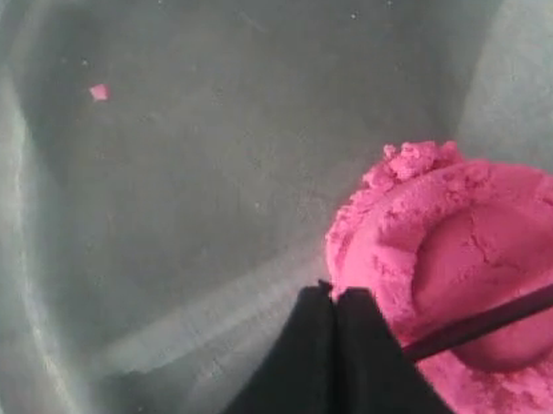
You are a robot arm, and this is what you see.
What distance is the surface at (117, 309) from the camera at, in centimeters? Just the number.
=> 17.8
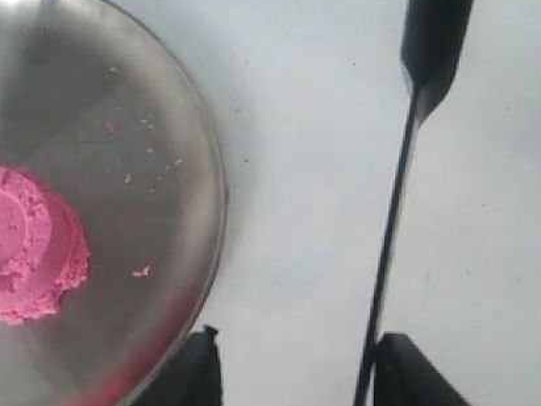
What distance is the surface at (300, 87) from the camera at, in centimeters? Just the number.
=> 38.8
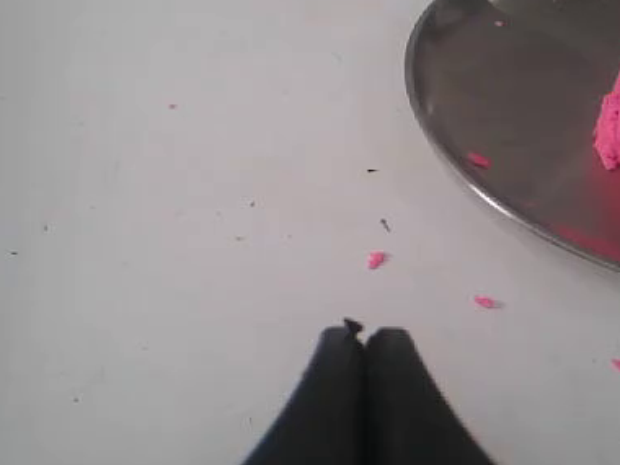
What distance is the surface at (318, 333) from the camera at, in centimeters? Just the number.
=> 28.6
